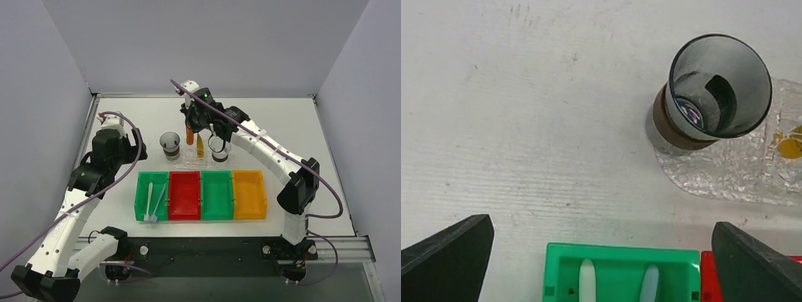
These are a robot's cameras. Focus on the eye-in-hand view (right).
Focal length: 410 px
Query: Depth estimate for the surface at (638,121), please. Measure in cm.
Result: 41.5 cm
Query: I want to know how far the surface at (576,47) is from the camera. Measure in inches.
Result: 16.6 in
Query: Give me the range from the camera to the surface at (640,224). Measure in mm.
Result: 391 mm
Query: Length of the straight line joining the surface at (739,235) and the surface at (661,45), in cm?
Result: 34.5 cm
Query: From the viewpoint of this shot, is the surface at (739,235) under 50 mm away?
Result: no
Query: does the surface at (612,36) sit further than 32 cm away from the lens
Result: yes
